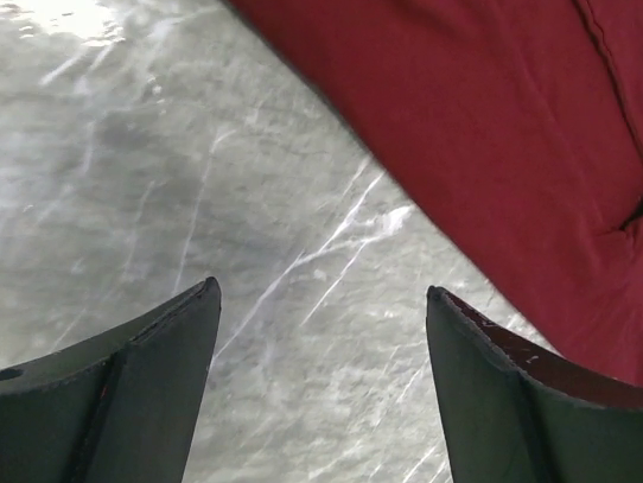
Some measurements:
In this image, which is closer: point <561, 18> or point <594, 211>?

Point <561, 18>, it seems.

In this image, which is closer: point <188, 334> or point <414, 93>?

Point <188, 334>, it seems.

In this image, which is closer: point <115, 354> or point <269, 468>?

Point <115, 354>, it seems.

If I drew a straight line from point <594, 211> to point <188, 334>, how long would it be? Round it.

Estimated: 34 centimeters.

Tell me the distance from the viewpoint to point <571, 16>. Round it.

28 centimeters.

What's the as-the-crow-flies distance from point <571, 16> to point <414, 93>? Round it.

Estimated: 13 centimeters.

